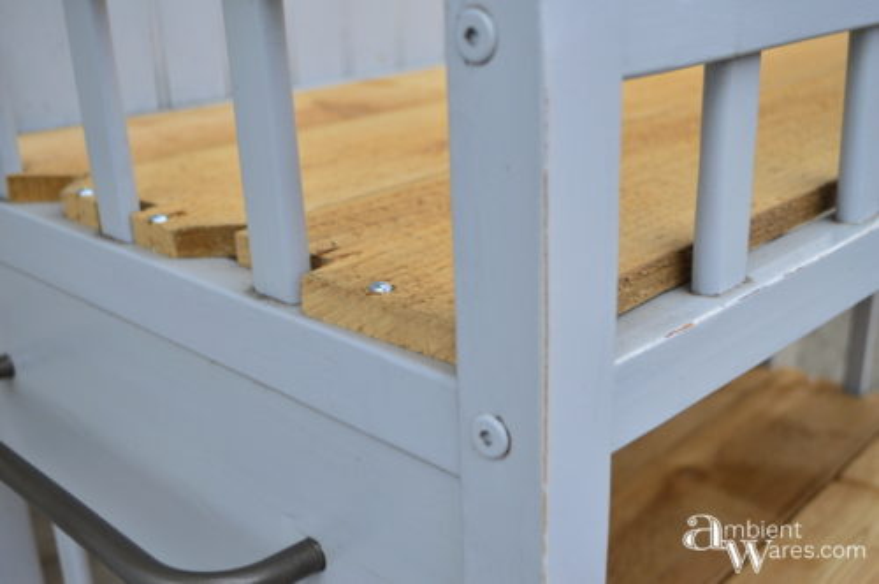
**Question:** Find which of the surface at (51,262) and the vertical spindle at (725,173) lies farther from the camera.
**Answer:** surface at (51,262)

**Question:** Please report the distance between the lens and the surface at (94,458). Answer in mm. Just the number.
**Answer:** 835

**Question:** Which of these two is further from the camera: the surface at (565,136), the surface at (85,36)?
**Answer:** surface at (85,36)

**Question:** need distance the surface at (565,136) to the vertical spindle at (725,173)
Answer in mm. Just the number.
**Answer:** 125

